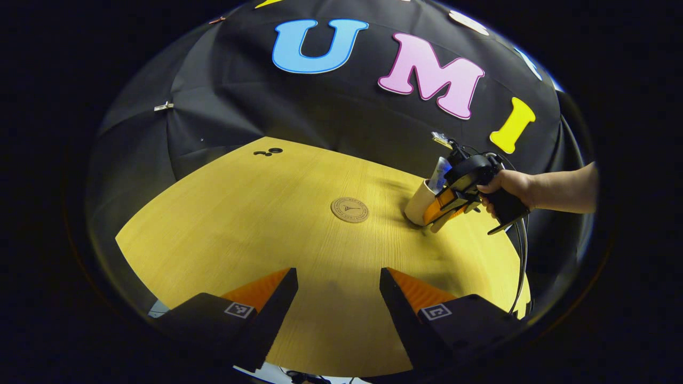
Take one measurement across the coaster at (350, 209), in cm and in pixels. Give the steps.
True size ≈ 9.0 cm
Edge pixels: (330, 206), (369, 213)
Size in pixels = √((369 - 330)² + (213 - 206)²) = 40 px
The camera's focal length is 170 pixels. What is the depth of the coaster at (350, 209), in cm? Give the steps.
Depth = focal length · true size / size in pixels = 170 · 9.0 / 40 = 38.2 cm
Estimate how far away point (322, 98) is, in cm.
49.4
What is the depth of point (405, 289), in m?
0.105
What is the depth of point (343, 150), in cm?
65.2
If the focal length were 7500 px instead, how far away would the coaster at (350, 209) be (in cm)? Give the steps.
Depth = focal length · true size / size in pixels = 7500 · 9.0 / 40 = 1687.5 cm
